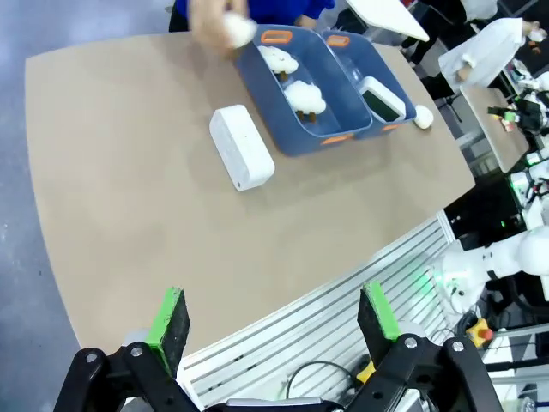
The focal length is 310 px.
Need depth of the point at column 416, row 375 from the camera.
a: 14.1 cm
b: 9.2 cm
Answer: b
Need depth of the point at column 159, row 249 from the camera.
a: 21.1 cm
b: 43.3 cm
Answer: b
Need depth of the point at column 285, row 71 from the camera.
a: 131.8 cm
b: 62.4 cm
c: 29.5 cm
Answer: b
